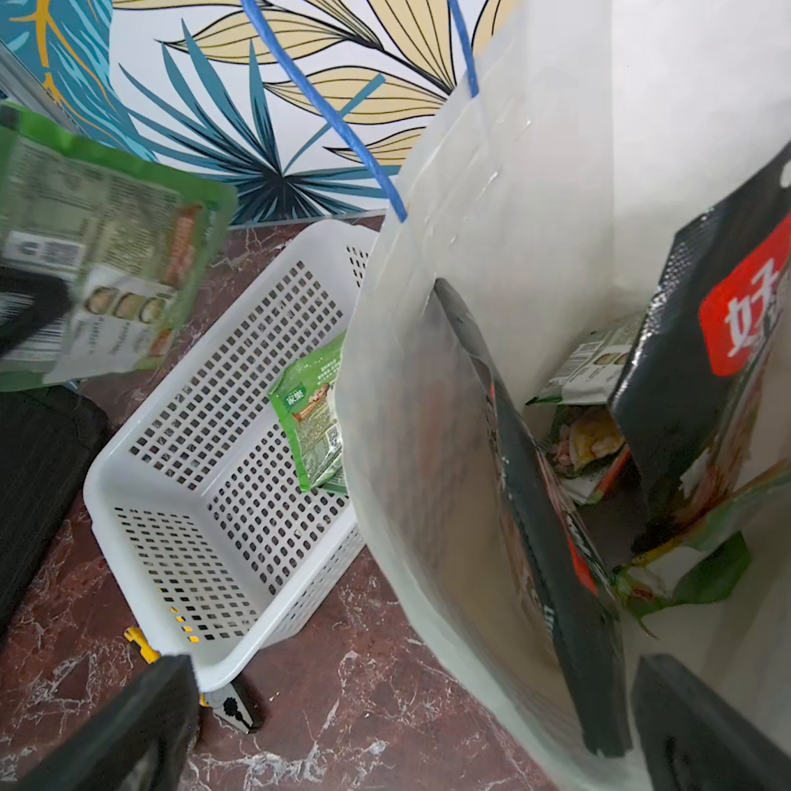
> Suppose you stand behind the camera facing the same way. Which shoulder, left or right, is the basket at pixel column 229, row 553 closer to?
left
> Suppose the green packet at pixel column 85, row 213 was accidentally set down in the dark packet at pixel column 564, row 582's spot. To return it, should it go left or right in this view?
left
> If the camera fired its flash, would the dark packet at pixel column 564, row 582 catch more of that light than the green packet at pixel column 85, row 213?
yes
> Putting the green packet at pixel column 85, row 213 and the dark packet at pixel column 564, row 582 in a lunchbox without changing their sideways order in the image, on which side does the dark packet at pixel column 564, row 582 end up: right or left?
right
